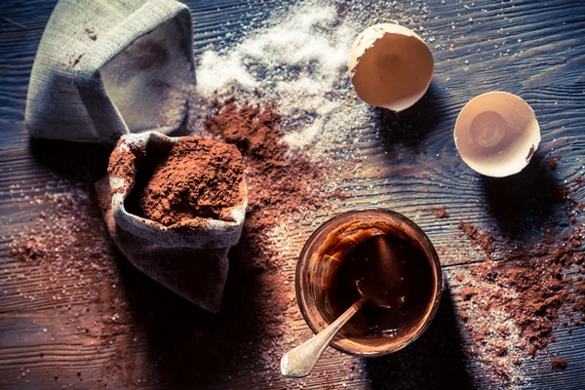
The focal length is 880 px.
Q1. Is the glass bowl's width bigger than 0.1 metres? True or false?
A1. false

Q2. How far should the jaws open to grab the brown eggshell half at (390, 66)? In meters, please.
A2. 0.045 metres

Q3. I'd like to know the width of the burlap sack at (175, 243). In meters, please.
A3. 0.073 metres

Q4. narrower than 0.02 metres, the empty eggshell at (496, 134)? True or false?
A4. false

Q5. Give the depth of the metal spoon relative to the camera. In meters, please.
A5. 0.405 metres

